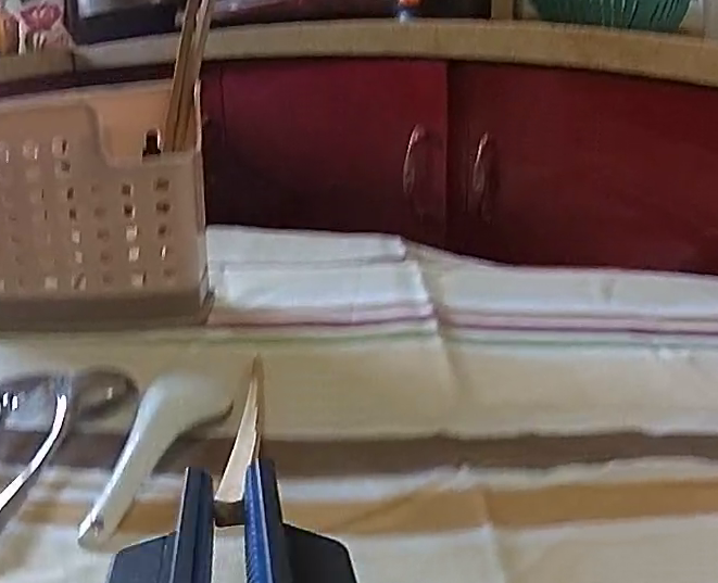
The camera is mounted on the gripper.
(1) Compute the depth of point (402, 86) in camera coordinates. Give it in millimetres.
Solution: ~738 millimetres
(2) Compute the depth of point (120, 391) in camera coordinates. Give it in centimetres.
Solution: ~31.1 centimetres
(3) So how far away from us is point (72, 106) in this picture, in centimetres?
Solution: ~33.7 centimetres
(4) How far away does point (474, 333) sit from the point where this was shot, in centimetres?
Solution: ~39.8 centimetres
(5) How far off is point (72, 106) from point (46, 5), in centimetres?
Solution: ~114.9 centimetres
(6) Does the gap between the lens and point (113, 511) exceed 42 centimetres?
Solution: No
